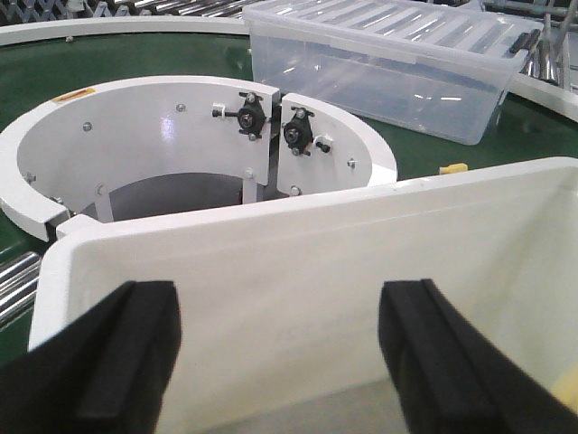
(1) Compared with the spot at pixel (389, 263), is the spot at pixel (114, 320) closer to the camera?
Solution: Yes.
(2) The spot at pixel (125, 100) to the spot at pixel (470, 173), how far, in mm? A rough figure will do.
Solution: 790
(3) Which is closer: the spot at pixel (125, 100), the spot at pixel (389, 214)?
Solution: spot at pixel (389, 214)
